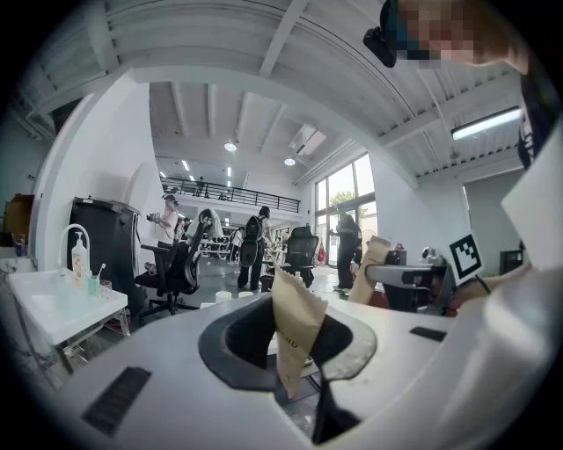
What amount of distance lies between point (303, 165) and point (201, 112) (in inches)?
212.87

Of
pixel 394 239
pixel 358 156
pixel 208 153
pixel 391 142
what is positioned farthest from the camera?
pixel 208 153

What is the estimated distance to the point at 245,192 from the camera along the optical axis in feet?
20.06

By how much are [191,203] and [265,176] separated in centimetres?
377.8

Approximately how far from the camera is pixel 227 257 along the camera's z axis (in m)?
5.45

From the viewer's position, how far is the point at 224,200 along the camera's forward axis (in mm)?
5567

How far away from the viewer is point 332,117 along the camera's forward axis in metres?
1.25

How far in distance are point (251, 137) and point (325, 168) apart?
3711 mm

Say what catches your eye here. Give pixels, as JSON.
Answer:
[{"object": "paper packet", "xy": [295, 330]}]

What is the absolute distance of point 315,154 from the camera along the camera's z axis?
5.69 metres

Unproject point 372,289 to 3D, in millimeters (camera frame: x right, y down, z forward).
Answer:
(160, 116, 196)

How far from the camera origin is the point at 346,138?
4158 millimetres

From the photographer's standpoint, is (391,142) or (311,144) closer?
(391,142)

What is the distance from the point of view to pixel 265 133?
17.083ft

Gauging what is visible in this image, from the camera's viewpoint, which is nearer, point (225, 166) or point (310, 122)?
point (310, 122)

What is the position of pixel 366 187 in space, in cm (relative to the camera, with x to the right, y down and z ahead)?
(283.1, -126.3, 397.7)

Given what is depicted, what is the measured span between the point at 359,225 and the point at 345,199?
1.17 metres

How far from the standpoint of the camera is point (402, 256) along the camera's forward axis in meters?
2.20
